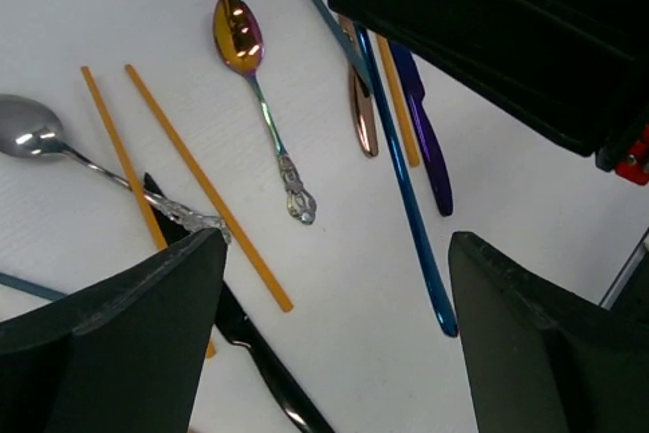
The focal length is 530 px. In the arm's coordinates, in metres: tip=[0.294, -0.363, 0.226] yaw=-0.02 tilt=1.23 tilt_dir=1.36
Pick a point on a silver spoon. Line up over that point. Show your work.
Silver spoon: pixel (19, 126)
Where the gripper would land: (190, 294)
Error right in the picture ≈ -0.104 m
Error up in the picture ≈ 0.083 m
Picture right, in the arm's axes = (cos(yaw), sin(yaw)) = (cos(-0.02), sin(-0.02)) = (1.000, -0.020)
Picture up, in the arm's axes = (-sin(yaw), cos(yaw)) = (0.020, 1.000)
Move = error right × picture right + error up × picture up = -0.104 × (1.000, -0.020) + 0.083 × (0.020, 1.000) = (-0.102, 0.085) m
Goal = tip + move = (0.294, -0.363) + (-0.102, 0.085) = (0.192, -0.278) m
Length of the move = √((-0.102)² + 0.085²) = 0.133 m
Lined up before the move (within 0.02 m)? 0.133 ≥ 0.02, so no
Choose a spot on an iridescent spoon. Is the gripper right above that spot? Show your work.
Iridescent spoon: pixel (236, 31)
Where the gripper would land: (190, 294)
Error right in the picture ≈ 0.008 m
Error up in the picture ≈ 0.169 m
Picture right, in the arm's axes = (cos(yaw), sin(yaw)) = (cos(-0.02), sin(-0.02)) = (1.000, -0.020)
Picture up, in the arm's axes = (-sin(yaw), cos(yaw)) = (0.020, 1.000)
Move = error right × picture right + error up × picture up = 0.008 × (1.000, -0.020) + 0.169 × (0.020, 1.000) = (0.011, 0.169) m
Goal = tip + move = (0.294, -0.363) + (0.011, 0.169) = (0.305, -0.194) m
Length of the move = √(0.011² + 0.169²) = 0.169 m
Lined up (within 0.02 m)? 0.169 ≥ 0.02, so no
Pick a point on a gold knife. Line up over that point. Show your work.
Gold knife: pixel (358, 93)
Where the gripper would land: (190, 294)
Error right in the picture ≈ 0.107 m
Error up in the picture ≈ 0.153 m
Picture right, in the arm's axes = (cos(yaw), sin(yaw)) = (cos(-0.02), sin(-0.02)) = (1.000, -0.020)
Picture up, in the arm's axes = (-sin(yaw), cos(yaw)) = (0.020, 1.000)
Move = error right × picture right + error up × picture up = 0.107 × (1.000, -0.020) + 0.153 × (0.020, 1.000) = (0.110, 0.151) m
Goal = tip + move = (0.294, -0.363) + (0.110, 0.151) = (0.404, -0.212) m
Length of the move = √(0.110² + 0.151²) = 0.187 m
Lined up before the move (within 0.02 m)? 0.187 ≥ 0.02, so no
